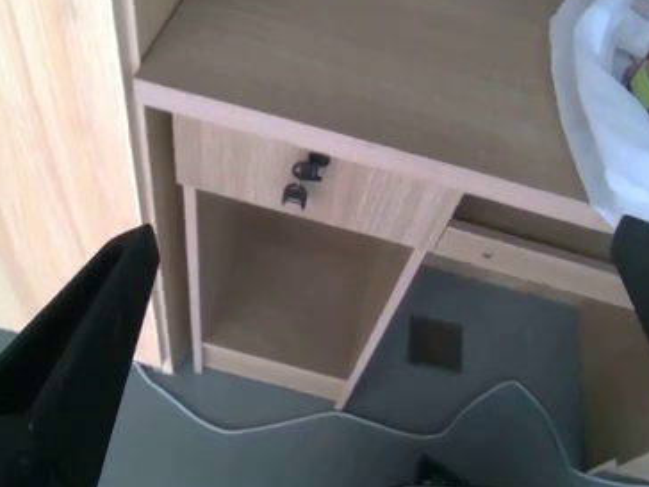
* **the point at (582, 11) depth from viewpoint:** 63.9 centimeters.
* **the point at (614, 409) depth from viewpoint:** 104.8 centimeters.
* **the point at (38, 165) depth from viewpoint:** 65.4 centimeters.
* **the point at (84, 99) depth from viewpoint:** 55.1 centimeters.
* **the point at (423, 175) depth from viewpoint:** 52.5 centimeters.
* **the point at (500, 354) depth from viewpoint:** 121.4 centimeters.
